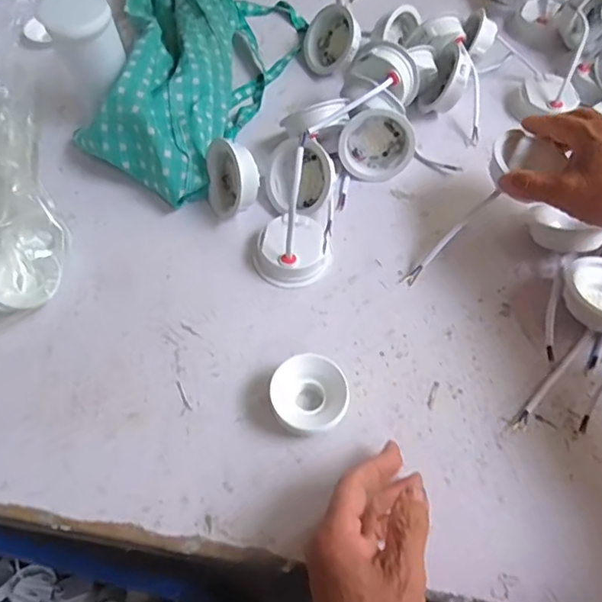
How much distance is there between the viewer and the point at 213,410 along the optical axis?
0.427 meters

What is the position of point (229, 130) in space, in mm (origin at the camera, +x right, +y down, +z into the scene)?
(-77, -182, 577)

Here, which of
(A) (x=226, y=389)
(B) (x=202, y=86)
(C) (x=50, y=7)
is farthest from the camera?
(B) (x=202, y=86)

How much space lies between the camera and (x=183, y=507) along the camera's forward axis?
0.393 meters

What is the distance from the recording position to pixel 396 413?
1.406 feet

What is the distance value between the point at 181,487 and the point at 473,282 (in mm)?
302

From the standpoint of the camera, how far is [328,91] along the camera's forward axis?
2.046 ft

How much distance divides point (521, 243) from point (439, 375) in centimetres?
16.3

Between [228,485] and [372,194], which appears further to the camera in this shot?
[372,194]

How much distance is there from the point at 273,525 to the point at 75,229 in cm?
32.2

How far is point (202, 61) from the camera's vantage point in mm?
574

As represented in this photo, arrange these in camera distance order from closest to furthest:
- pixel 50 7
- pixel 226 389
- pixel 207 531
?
1. pixel 207 531
2. pixel 226 389
3. pixel 50 7

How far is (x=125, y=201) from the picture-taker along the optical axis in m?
0.531

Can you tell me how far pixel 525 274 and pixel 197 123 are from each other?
0.344 m

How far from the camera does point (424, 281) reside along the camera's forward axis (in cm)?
49.0

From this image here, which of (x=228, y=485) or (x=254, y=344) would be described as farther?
(x=254, y=344)

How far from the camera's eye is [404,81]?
1.754 feet

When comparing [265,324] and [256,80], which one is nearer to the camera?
[265,324]

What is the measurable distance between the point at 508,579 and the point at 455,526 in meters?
0.045

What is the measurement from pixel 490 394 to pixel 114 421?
29.8 centimetres

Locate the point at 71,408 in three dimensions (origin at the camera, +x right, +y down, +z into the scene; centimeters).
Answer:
(-18.1, 8.5, 42.9)

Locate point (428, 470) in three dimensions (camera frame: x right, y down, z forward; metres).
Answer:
(0.095, 0.126, 0.408)

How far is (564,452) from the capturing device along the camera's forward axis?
0.416 m
